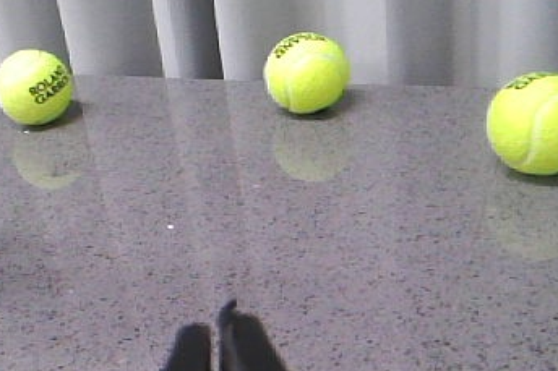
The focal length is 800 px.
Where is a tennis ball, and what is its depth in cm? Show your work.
Position in the image: (544, 123)
Edges: (545, 73), (545, 174)
Apparent size = 174 - 73 = 101 px
Physical size ~ 6.3 cm
Distance = focal length * physical size / apparent size = 800 * 6.3 / 101 = 49.9 cm
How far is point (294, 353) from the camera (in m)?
0.40
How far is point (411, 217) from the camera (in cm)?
50.3
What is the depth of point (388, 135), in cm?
61.1
